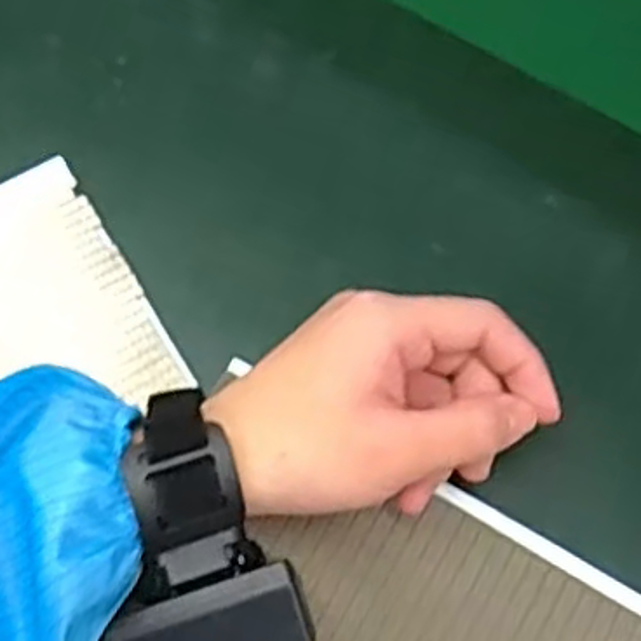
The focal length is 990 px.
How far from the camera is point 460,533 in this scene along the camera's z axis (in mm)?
374

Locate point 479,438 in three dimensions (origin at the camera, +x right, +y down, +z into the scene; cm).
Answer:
(5.3, 3.9, 33.8)

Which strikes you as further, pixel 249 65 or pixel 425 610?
pixel 249 65

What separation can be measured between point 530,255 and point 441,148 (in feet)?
0.20

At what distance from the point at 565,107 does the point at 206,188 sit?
158 millimetres

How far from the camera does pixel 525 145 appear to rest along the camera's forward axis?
1.393 ft

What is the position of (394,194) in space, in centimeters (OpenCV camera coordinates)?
(3.1, -5.5, 42.6)

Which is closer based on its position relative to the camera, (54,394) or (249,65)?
(54,394)

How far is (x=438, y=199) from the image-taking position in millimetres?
422

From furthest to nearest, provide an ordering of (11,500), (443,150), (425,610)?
(443,150) → (425,610) → (11,500)

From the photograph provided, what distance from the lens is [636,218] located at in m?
0.42

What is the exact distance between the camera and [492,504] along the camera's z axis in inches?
14.88

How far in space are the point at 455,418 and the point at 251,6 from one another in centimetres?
22.9

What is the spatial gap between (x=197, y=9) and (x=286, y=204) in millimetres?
108

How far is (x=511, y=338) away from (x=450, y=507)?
0.233 ft

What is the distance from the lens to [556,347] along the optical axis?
0.41 meters

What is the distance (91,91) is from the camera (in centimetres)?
44.9

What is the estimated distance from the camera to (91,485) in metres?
0.31

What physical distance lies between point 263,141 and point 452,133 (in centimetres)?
8.2

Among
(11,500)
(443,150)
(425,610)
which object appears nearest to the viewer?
(11,500)

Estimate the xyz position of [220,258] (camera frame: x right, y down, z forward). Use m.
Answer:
(-0.043, -0.027, 0.423)

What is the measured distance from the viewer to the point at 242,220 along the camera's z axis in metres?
0.43
